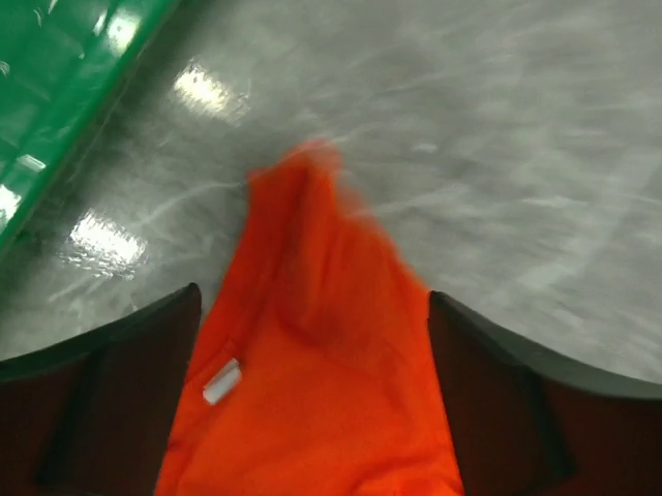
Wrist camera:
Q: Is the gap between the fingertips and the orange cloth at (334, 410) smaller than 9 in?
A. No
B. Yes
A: B
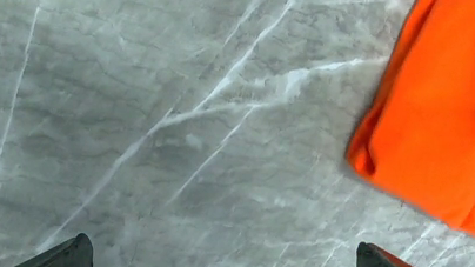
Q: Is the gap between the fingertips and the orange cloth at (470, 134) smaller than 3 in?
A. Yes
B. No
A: B
